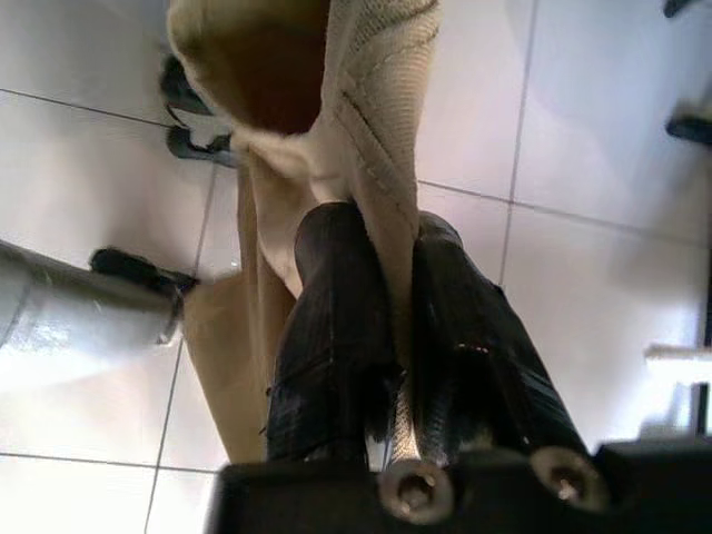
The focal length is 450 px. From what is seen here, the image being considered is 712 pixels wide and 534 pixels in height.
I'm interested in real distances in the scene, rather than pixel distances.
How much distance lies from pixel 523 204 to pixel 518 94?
221 millimetres

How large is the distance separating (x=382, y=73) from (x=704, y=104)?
116.2 cm

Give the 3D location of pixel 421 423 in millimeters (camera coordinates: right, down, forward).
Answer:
(11, 27, 73)

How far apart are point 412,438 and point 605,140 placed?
3.244 feet

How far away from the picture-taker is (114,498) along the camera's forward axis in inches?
26.06

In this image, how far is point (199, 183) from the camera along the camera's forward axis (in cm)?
69.5

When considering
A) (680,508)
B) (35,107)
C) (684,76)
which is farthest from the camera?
(684,76)

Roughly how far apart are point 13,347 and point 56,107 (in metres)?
0.601

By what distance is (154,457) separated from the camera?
2.189 ft

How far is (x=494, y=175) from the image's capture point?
85.2cm

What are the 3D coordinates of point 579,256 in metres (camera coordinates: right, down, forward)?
(0.434, -0.006, 0.861)

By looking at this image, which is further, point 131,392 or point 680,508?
point 131,392

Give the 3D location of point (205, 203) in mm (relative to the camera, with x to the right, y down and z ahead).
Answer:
(-233, -88, 695)

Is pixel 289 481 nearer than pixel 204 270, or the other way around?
pixel 289 481

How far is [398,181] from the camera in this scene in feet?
0.224

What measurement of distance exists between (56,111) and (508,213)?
77.6cm

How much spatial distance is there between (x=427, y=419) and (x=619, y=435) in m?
0.960

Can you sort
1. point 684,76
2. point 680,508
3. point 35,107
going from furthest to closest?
point 684,76
point 35,107
point 680,508

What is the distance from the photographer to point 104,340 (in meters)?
0.280

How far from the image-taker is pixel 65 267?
0.864 ft

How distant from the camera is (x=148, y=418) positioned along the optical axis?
671 mm

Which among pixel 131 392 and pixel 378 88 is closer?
pixel 378 88

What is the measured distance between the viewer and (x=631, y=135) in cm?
89.8
